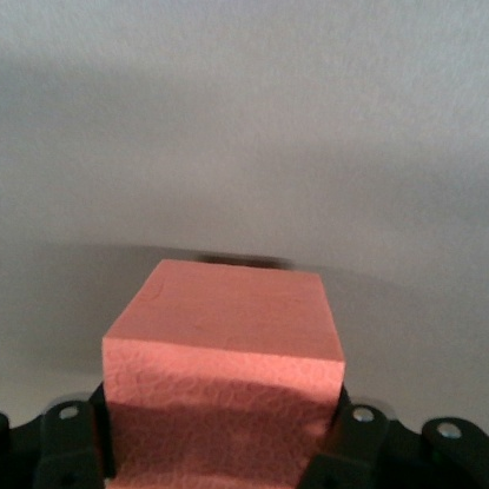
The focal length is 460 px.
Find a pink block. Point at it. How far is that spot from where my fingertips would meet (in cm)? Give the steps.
Where the fingertips would meet: pixel (228, 385), depth: about 16.4 cm
Pink block: pixel (225, 361), depth: about 11.2 cm
Ahead = object depth - fingertip depth = 11.2 - 16.4 = -5.2 cm
Right of the fingertips: about 0.3 cm
Down from the fingertips: about -2.6 cm
Straight-line distance = sqrt(ahead^2 + right^2 + down^2) = sqrt((-5.2)^2 + 0.3^2 + (-2.6)^2) = 5.8 cm
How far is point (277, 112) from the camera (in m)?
0.171
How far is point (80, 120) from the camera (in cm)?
17.3
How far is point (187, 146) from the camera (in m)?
0.175
